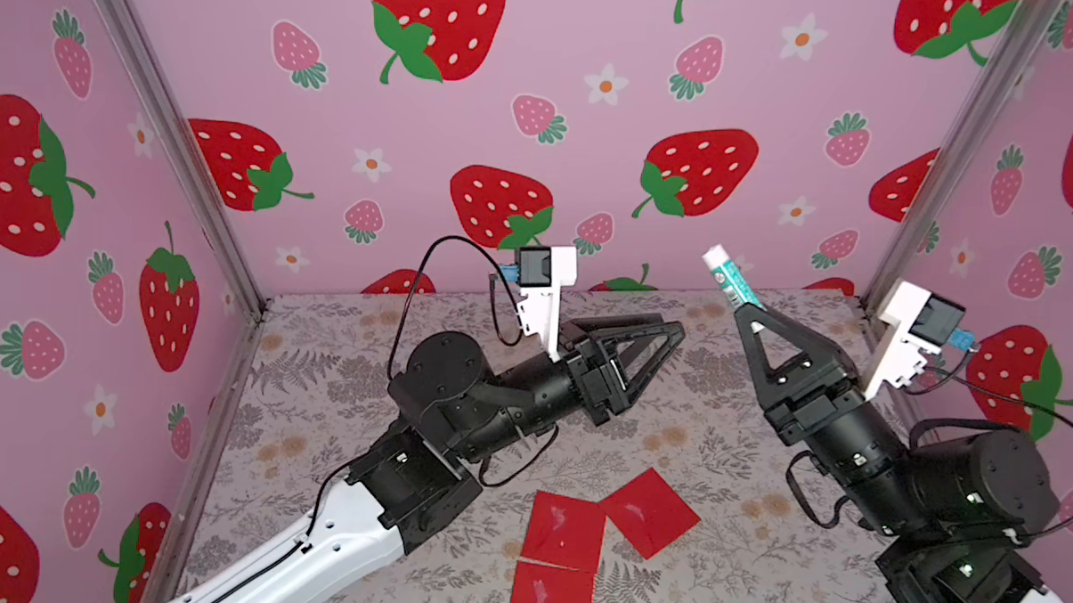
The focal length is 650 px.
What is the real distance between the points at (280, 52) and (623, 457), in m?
0.779
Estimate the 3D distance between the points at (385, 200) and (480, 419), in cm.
73.2
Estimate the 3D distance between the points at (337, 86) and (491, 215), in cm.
31.5
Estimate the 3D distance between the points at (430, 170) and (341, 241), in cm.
22.3
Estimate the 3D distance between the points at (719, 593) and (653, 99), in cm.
72.3
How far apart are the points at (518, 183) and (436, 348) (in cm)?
69.5
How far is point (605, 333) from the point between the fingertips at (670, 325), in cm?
7.8
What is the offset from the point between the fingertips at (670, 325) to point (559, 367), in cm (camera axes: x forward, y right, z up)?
-3.1, -9.5, -3.5
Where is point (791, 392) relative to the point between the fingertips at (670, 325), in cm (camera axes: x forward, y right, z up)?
-6.4, 7.7, -5.4
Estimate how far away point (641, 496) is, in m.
0.987
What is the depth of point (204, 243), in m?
1.117
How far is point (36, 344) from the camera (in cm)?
72.8
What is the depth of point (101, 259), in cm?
84.1
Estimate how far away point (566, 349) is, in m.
0.516
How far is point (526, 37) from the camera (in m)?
0.907
